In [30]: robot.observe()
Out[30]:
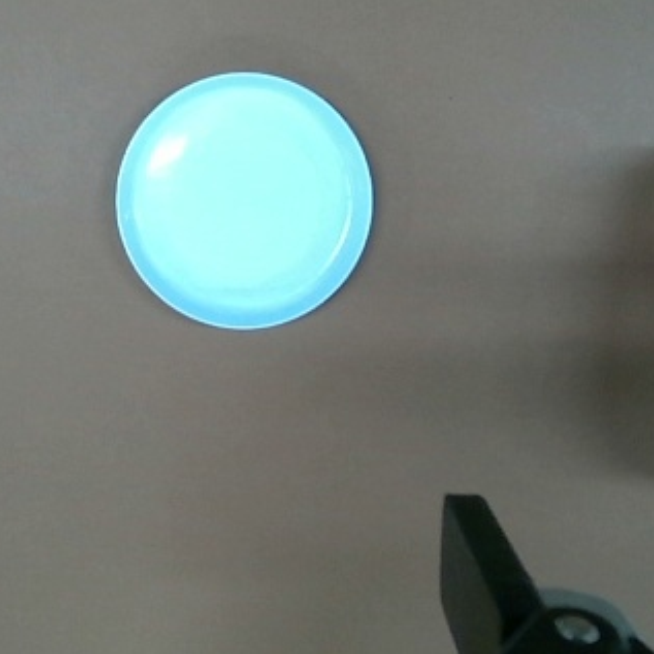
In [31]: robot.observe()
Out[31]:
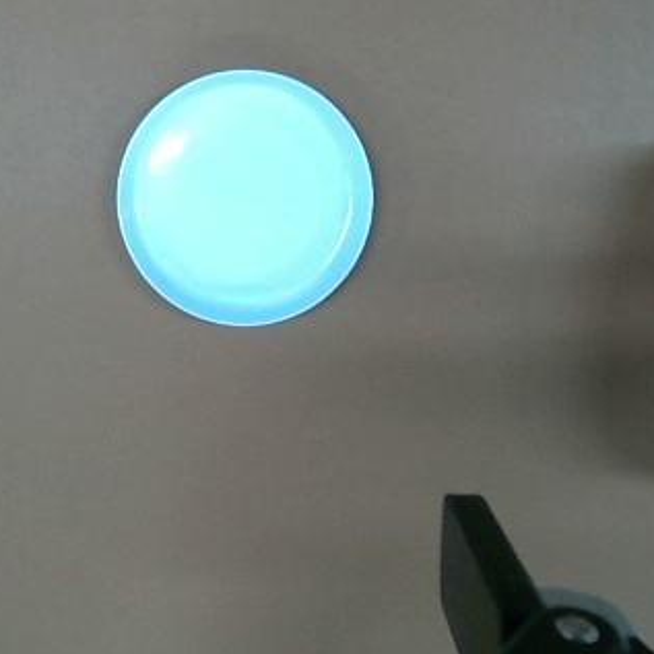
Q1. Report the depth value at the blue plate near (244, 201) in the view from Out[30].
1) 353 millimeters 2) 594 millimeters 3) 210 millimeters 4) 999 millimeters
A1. 2) 594 millimeters

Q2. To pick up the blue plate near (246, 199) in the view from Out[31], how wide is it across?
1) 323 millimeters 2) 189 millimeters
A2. 2) 189 millimeters

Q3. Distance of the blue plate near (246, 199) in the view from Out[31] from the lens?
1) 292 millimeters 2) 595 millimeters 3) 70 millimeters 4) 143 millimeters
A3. 2) 595 millimeters

